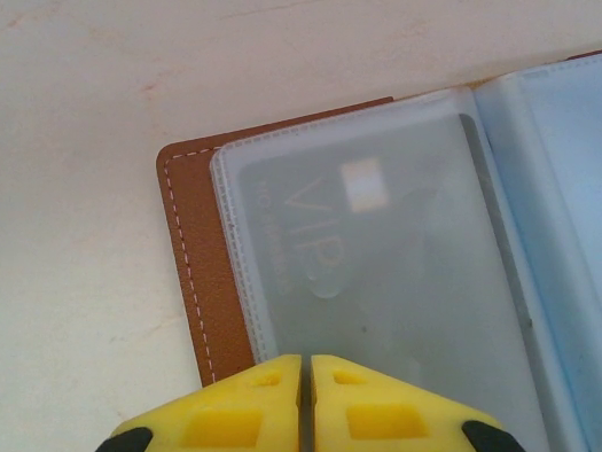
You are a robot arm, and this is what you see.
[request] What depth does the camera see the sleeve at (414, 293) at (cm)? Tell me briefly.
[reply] Roughly 9.9 cm.
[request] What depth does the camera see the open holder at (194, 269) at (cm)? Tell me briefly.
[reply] Roughly 10.6 cm.
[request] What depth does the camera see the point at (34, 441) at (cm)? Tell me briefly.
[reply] Roughly 10.2 cm.
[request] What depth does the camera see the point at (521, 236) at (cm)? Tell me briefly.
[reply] Roughly 10.1 cm.
